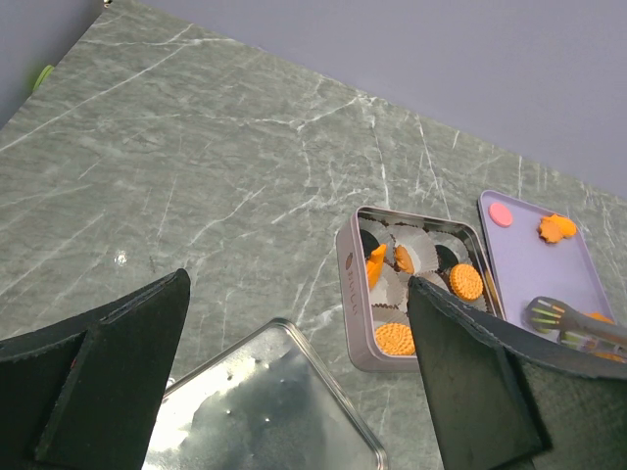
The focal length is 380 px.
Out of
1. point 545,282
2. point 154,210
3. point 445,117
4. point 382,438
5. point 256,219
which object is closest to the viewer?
point 382,438

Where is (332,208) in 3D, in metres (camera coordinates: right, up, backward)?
(0.028, 0.040, -0.518)

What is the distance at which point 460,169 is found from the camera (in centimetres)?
66.8

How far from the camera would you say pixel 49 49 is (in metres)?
0.49

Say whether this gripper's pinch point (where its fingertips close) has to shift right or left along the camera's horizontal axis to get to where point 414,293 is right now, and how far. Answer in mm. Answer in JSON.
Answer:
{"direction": "right", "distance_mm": 44}

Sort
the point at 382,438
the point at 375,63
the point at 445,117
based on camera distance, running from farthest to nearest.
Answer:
1. the point at 445,117
2. the point at 375,63
3. the point at 382,438

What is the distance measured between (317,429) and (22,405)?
343 millimetres

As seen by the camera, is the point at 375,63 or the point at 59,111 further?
the point at 375,63

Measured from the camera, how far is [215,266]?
1.365 feet

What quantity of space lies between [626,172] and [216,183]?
0.83 m

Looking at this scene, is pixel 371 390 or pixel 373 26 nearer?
pixel 371 390

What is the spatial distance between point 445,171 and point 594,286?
309 millimetres

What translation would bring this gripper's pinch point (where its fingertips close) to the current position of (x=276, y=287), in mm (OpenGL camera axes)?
(-34, -38, -280)

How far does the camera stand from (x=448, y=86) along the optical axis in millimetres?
669

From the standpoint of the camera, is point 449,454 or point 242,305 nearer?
point 449,454

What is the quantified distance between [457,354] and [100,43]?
2.015 feet

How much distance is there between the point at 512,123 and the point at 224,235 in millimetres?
592

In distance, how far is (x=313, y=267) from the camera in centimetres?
46.0

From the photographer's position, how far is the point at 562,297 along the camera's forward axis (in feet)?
1.92

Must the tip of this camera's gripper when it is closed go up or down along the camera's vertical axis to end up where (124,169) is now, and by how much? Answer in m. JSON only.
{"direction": "up", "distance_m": 0.095}

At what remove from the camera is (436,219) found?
51.1 centimetres

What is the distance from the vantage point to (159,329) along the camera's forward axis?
0.398ft

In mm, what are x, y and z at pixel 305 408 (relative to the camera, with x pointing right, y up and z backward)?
(-7, -167, -371)

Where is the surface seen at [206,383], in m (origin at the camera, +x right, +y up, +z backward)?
(-0.098, -0.135, -0.353)

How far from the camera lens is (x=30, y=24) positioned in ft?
1.46

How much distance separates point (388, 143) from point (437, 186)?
107mm

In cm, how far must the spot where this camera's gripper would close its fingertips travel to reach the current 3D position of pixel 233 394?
25.2
